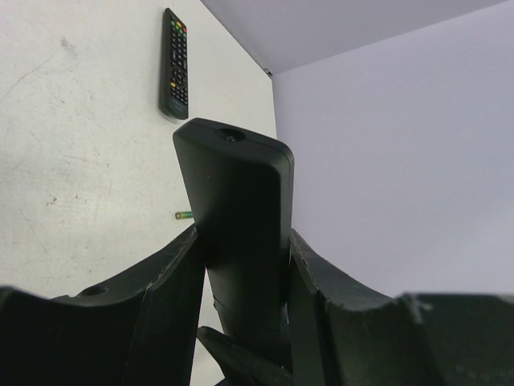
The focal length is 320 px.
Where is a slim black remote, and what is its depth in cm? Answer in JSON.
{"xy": [173, 98], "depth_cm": 46.2}
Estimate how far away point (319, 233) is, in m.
0.839
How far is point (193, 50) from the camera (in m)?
0.569
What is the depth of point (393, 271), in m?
0.750
